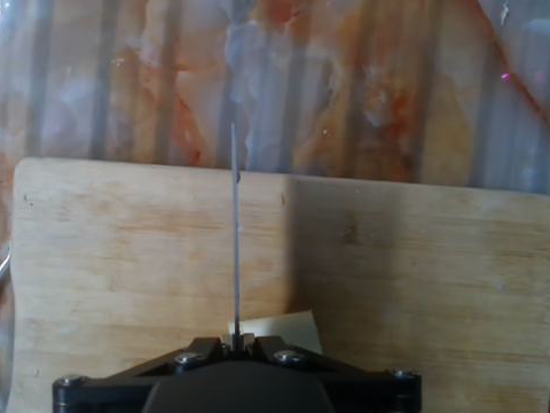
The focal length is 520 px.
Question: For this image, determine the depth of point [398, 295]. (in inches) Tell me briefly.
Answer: Somewhere near 12.6 inches.

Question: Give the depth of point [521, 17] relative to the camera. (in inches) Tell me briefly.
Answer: Somewhere near 12.9 inches.

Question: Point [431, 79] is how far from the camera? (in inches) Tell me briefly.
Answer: Close to 12.9 inches.

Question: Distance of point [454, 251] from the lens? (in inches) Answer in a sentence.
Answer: Its depth is about 12.6 inches.

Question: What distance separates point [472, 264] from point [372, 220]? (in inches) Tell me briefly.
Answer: Roughly 2.6 inches in a straight line.

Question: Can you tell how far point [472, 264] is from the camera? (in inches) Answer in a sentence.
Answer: I'd say 12.6 inches.

